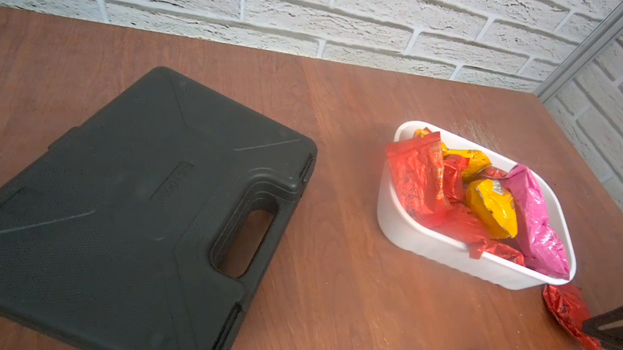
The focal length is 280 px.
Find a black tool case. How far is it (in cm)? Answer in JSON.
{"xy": [89, 252], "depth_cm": 18.9}
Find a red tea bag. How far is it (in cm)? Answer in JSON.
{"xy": [413, 155], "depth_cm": 28.6}
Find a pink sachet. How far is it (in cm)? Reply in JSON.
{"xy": [540, 243], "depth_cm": 29.4}
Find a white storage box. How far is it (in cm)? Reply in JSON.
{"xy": [410, 236], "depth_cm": 30.6}
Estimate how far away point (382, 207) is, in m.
0.332
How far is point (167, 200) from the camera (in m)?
0.221
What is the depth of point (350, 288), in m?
0.302
